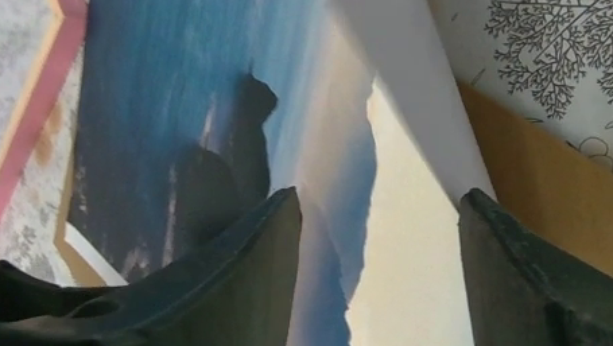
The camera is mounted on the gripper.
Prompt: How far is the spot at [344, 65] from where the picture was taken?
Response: Around 25.8 cm.

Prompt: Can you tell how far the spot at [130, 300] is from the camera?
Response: Around 8.4 cm.

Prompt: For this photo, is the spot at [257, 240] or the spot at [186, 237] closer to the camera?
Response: The spot at [257, 240].

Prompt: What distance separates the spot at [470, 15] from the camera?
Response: Around 21.1 cm.

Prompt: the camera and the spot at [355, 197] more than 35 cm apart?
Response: Nope.

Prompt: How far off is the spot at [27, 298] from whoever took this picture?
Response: Around 37.0 cm.

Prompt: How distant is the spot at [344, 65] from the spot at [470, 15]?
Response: Around 6.6 cm.

